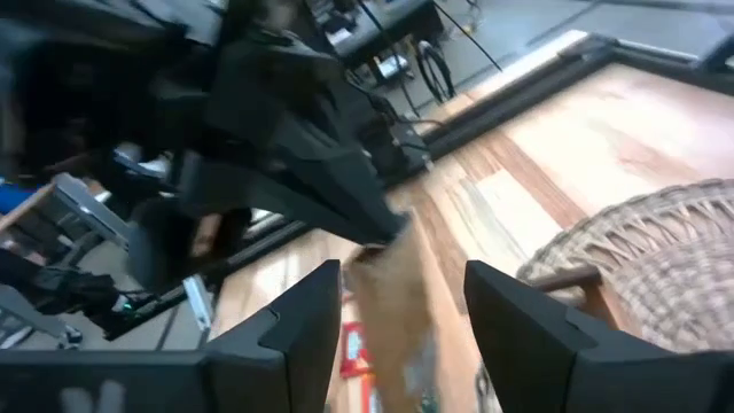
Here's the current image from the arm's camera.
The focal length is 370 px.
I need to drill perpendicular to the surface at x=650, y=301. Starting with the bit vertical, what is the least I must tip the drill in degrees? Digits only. 3
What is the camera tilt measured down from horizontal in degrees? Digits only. 32
